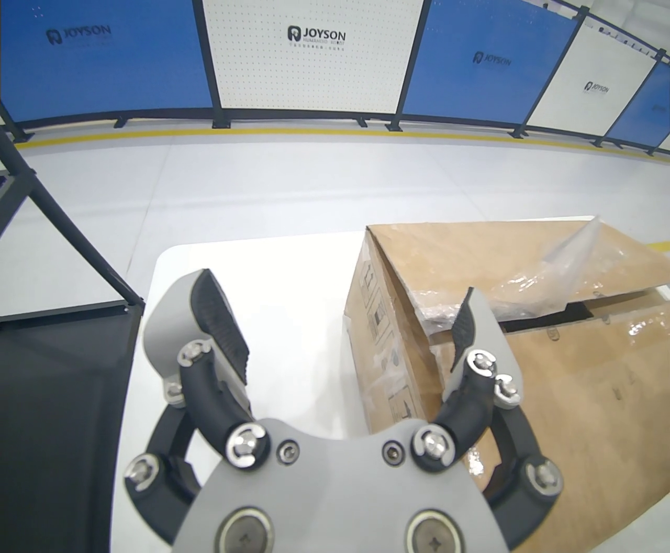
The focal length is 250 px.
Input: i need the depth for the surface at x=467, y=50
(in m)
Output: 1.862
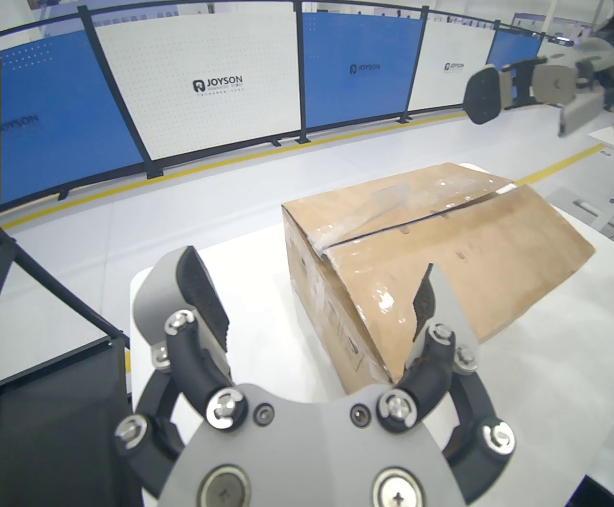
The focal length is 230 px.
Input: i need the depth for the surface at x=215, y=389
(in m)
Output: 0.064
